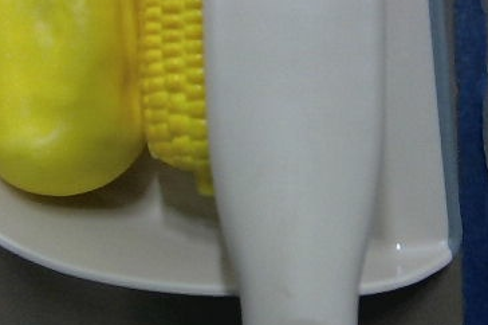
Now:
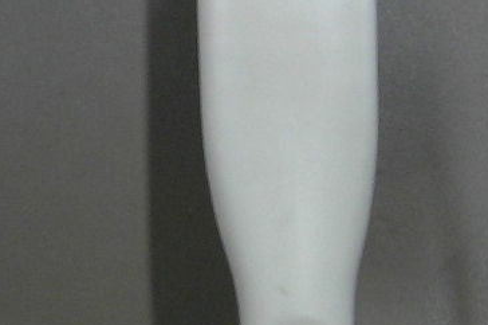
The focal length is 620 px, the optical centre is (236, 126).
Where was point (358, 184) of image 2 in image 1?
moved
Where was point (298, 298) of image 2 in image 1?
moved
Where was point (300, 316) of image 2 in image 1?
moved
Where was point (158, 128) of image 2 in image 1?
out of view
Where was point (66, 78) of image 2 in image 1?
out of view
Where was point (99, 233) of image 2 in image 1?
out of view
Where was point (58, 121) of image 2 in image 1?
out of view
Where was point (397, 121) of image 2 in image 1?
out of view
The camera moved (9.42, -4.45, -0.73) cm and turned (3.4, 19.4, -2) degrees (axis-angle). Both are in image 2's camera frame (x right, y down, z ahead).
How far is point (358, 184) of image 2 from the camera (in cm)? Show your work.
Match in image 1: it moved, so can't triangulate
Estimated depth ≈ 13.1 cm
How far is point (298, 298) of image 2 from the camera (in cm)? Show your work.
Match in image 1: it moved, so can't triangulate
Estimated depth ≈ 12.4 cm
